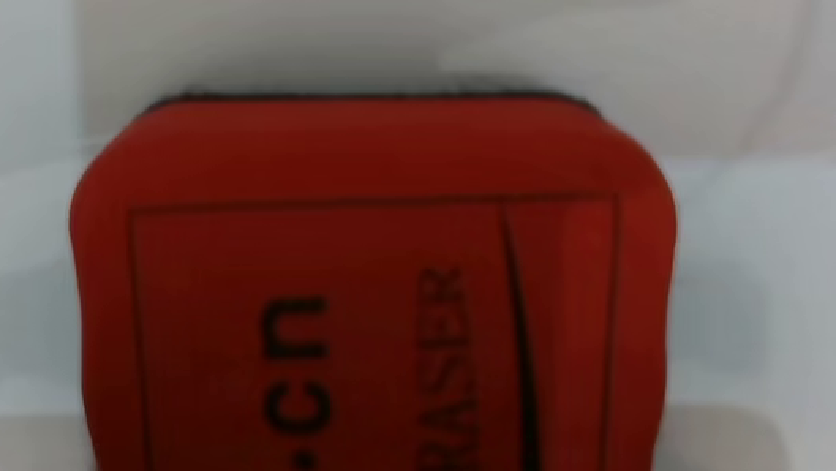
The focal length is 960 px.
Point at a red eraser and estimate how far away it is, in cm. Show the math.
Location: (373, 320)
Edges: (84, 373), (664, 373)
Span in pixels = 664 − 84 = 580 px
Real span ≈ 5.7 cm
Depth = focal length × real span / span in pixels = 960 × 5.7 / 580 = 9.4 cm
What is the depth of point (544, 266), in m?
0.093
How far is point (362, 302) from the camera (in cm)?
9.3
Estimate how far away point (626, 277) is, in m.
0.093
